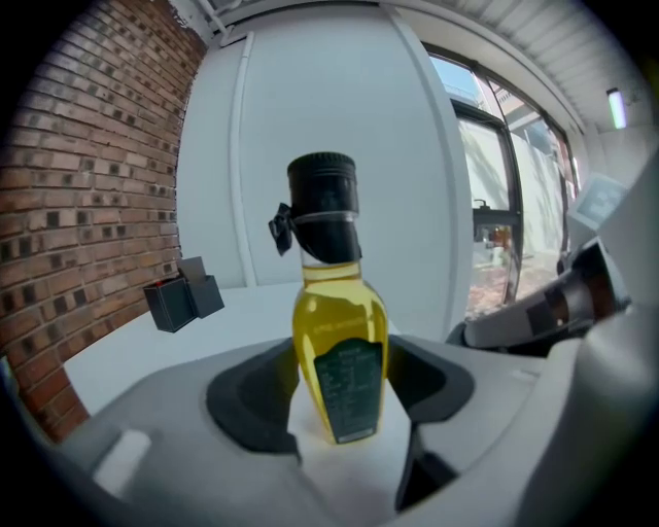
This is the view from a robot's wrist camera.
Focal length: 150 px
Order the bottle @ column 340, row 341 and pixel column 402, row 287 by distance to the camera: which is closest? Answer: bottle @ column 340, row 341
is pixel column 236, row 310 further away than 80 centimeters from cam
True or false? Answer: False
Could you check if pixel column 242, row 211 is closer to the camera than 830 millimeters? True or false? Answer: True
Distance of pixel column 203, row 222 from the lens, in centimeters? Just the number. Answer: 54.4
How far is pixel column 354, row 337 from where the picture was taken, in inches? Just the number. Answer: 3.3
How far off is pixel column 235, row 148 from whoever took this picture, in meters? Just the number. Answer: 0.482
